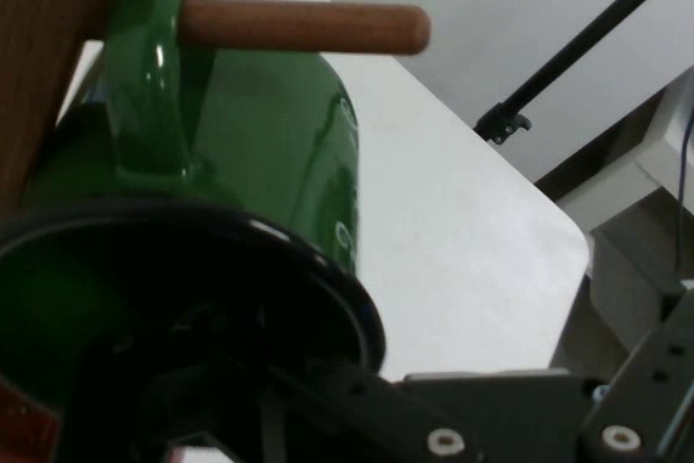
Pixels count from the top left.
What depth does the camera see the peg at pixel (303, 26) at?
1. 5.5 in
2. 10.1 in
1.
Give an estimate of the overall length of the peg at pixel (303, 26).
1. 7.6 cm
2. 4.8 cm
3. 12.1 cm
2.
